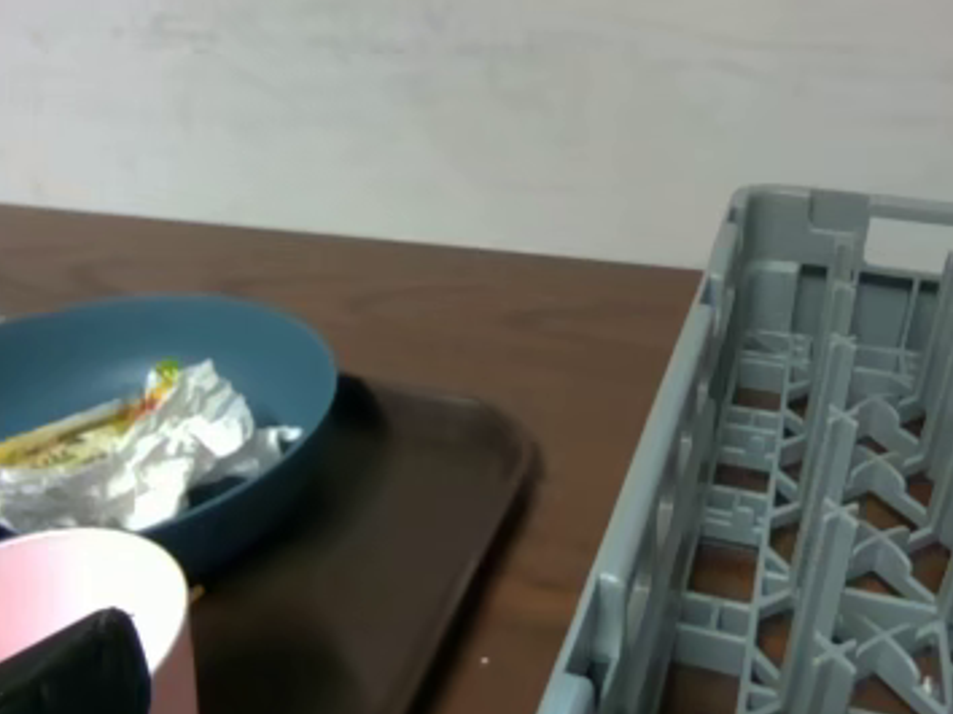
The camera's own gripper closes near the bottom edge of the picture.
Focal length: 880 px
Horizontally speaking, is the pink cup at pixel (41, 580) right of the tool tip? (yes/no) No
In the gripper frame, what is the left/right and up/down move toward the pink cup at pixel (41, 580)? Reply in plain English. It's 14.0 centimetres to the left and 8.0 centimetres down in the gripper's frame.
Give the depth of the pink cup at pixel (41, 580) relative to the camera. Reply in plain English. 23.5 centimetres, roughly.
